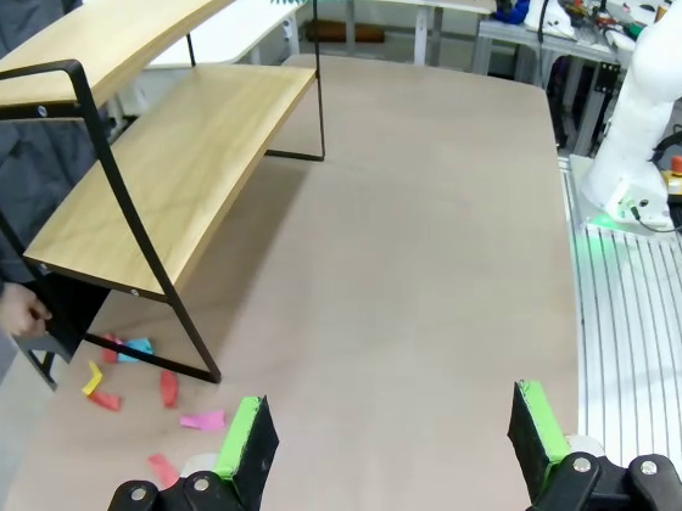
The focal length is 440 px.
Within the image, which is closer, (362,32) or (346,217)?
(346,217)

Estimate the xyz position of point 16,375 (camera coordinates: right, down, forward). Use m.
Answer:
(-1.290, 0.458, 1.370)

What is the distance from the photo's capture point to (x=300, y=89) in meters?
0.54

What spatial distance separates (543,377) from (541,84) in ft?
5.64

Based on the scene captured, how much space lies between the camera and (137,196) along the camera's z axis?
16.47 inches

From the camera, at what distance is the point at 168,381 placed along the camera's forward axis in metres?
0.46

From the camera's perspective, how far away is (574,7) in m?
1.71

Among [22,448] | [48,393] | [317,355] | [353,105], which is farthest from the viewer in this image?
[48,393]

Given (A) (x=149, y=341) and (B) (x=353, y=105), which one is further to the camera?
(B) (x=353, y=105)

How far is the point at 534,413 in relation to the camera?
0.11 meters

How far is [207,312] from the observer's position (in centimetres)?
51.9

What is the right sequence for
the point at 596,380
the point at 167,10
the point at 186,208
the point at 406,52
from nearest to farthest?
the point at 167,10 < the point at 186,208 < the point at 596,380 < the point at 406,52

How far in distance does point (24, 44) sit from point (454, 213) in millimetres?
574

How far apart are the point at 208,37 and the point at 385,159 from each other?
79.9 cm

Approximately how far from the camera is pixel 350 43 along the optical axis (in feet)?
9.81

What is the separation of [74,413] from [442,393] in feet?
1.38

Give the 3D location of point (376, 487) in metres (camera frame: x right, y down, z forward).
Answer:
(0.032, 0.218, 0.377)

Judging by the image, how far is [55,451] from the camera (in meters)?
0.39

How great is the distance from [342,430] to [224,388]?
0.14m

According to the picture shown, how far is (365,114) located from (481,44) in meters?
1.27

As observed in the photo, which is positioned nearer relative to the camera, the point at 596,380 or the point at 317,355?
the point at 317,355

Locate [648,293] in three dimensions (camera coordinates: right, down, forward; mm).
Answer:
(564, 67, 674)

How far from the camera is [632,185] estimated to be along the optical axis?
0.74 meters
